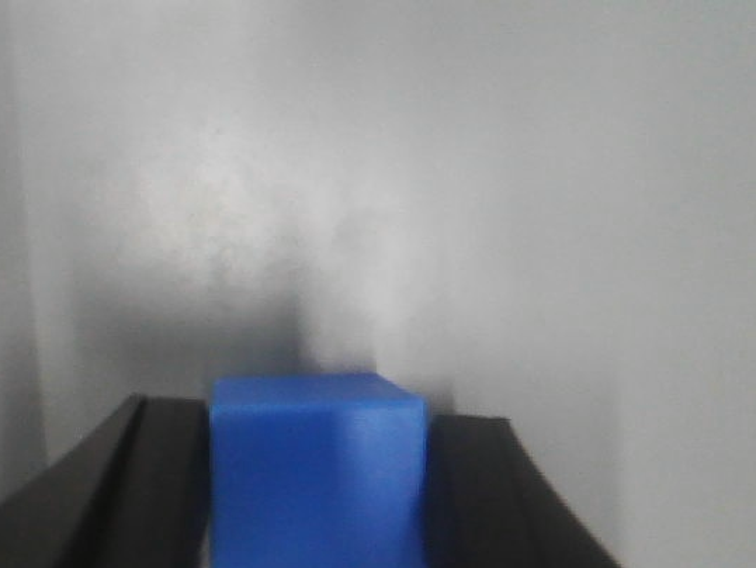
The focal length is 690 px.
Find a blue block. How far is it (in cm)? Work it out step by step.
Pixel: (318, 456)
Endpoints: (212, 500), (420, 497)
Span in pixels = √((420 − 212)² + (500 − 497)²) = 208 px
Actual span ≈ 3.2 cm
Depth = focal length × actual span ÷ span in pixels = 690 × 3.2 ÷ 208 = 10.6 cm
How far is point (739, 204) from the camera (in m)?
0.157
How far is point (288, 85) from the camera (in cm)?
14.6
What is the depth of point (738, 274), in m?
0.159
